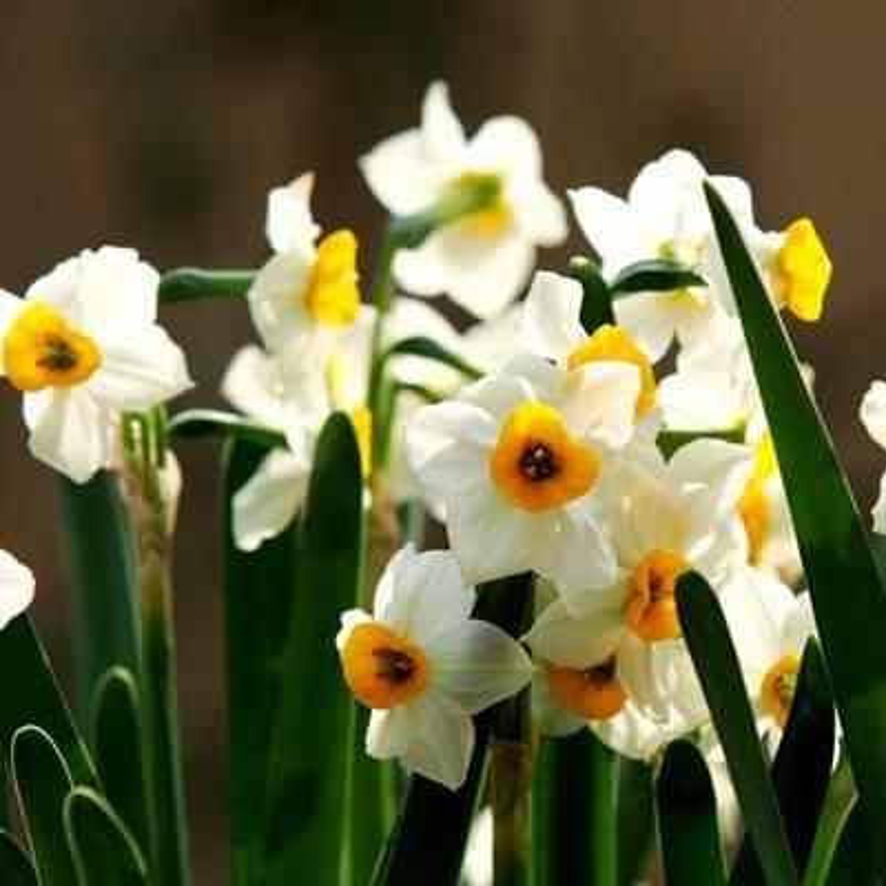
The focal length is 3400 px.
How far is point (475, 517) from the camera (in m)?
0.51
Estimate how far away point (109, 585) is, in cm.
69.9
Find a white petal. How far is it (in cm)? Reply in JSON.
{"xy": [269, 501], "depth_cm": 63.8}
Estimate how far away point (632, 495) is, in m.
0.52
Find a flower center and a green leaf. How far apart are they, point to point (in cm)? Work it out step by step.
Flower center: pixel (541, 459), depth: about 50.6 cm
Green leaf: pixel (847, 599), depth: about 50.3 cm
Offset across the image: about 5.0 cm
Depth offset = 50.6 - 50.3 = 0.3 cm
Distance = sqrt(offset across the image^2 + depth offset^2) = sqrt(5.0^2 + 0.3^2) = 5.0 cm
